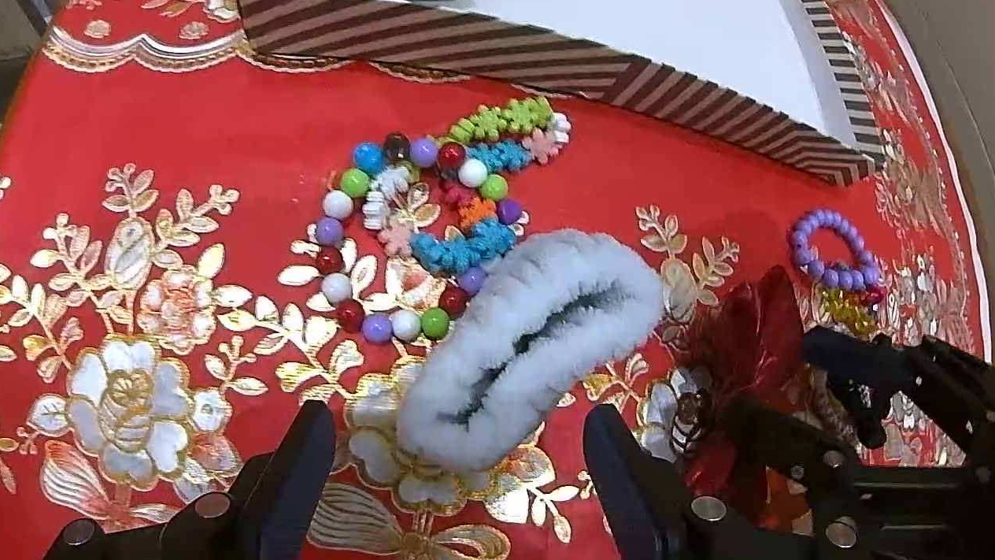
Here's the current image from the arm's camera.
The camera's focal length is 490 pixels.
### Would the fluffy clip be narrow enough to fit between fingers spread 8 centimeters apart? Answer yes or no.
Yes.

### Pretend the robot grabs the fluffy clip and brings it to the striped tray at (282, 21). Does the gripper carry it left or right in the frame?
left

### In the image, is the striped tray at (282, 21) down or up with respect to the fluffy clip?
up

